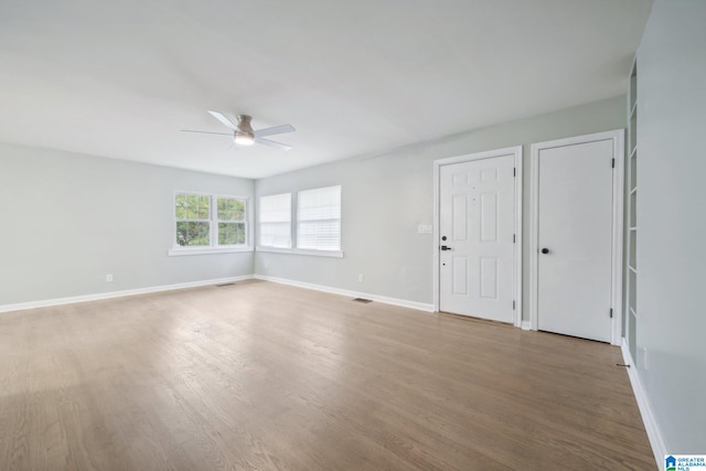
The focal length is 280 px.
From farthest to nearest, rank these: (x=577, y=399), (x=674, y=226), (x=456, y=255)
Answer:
(x=456, y=255) > (x=577, y=399) > (x=674, y=226)

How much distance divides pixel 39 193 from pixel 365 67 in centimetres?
563

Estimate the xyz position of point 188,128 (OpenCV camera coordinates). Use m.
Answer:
(-2.19, -1.42, 3.71)

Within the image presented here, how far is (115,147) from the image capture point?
4492mm

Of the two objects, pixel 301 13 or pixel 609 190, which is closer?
pixel 301 13

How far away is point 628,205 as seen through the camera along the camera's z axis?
2787 mm

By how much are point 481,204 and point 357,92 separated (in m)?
2.20

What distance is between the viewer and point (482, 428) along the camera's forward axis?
5.52 feet

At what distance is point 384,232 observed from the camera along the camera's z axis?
4777 mm

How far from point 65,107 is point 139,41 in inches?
76.1

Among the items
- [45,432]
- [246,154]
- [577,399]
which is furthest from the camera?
[246,154]

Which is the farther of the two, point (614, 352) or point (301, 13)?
point (614, 352)

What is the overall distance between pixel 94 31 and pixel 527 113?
4.05m

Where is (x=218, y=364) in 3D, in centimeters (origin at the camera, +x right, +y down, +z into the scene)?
(-121, 117, 253)

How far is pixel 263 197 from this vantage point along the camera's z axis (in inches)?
279

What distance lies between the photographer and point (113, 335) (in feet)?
10.6

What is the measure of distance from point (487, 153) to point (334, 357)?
10.3 feet

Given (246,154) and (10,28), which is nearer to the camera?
(10,28)

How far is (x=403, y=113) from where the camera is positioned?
128 inches

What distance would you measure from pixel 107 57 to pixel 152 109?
969 mm

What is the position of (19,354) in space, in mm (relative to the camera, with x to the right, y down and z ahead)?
(-3289, 1174, 2754)

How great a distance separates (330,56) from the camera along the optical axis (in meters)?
2.21

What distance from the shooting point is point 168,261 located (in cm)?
585
